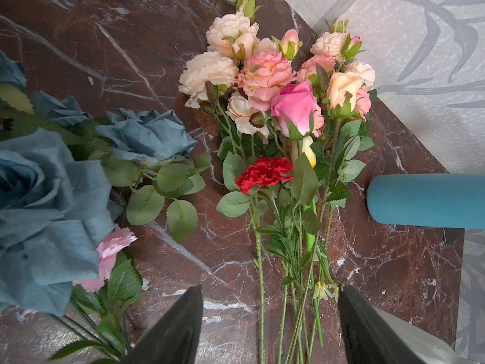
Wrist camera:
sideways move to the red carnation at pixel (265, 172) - 0.3 inches to the left
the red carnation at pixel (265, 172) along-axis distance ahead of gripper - 5.9 inches
